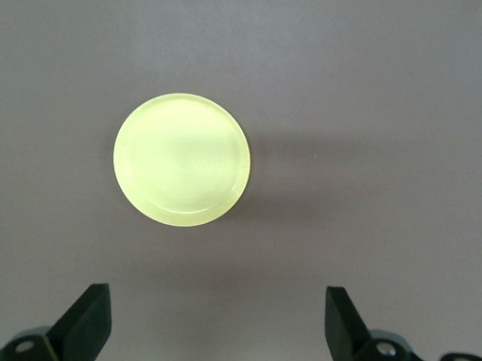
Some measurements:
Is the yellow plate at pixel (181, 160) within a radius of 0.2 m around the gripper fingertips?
no

